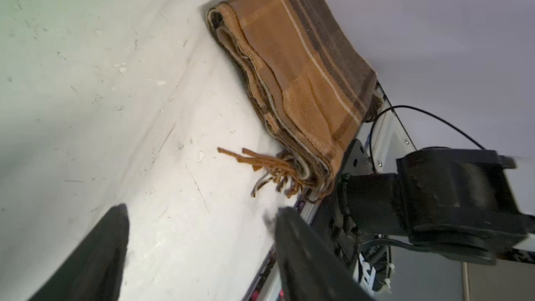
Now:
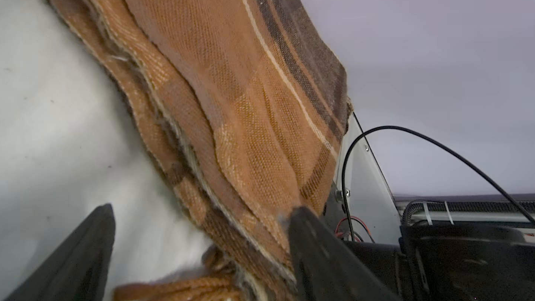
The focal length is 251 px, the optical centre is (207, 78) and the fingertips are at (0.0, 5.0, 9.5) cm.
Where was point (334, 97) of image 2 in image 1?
[361, 88]
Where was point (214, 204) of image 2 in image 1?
[282, 126]
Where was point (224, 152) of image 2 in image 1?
[287, 103]
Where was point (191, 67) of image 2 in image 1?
[271, 62]
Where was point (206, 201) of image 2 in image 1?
[278, 124]
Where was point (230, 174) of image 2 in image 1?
[290, 114]
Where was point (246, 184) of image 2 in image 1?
[298, 120]
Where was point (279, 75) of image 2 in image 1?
[319, 72]
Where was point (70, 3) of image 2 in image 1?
[225, 36]
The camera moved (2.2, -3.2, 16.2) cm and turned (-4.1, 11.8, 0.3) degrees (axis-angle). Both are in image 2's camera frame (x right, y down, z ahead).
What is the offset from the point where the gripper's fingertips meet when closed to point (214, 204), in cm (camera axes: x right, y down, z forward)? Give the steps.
Same point in image 1: (282, 126)
Lens distortion: small
Without the rotation = (282, 126) rotated by (4.1, -11.8, -0.3) degrees = (228, 106)
Shift in y = 106 - 204 = -98 px
Pixels from centre = 106 - 78 = 28 px
Depth = (focal length * move down - pixels from centre * move ahead) / shift = (251 * (-3.2) - 28 * 16.2) / (-98) = (-803.2 - 453.6) / (-98) = -1256.8 / (-98) = 12.8 cm
Right of the camera: about 0.4 cm
Down from the camera: about 6.1 cm
Offset = (right, down, depth) - fingertips = (0.4, 6.1, 12.8) - (0.0, 5.0, 9.5) = (0.4, 1.1, 3.3) cm
Would closing now pinch that exact spot? no
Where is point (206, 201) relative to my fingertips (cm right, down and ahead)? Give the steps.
Same point in image 1: (278, 124)
Lens distortion: small
Without the rotation = (278, 124) rotated by (4.1, -11.8, -0.3) degrees = (224, 104)
Shift in y = 104 - 201 = -97 px
Pixels from centre = 104 - 78 = 26 px
Depth = (focal length * move down - pixels from centre * move ahead) / shift = (251 * (-3.2) - 26 * 16.2) / (-97) = (-803.2 - 421.2) / (-97) = -1224.4 / (-97) = 12.6 cm
Right of the camera: about -0.1 cm
Down from the camera: about 5.8 cm
Offset = (right, down, depth) - fingertips = (-0.1, 5.8, 12.6) - (0.0, 5.0, 9.5) = (-0.1, 0.8, 3.1) cm
Would closing now pinch that exact spot? no
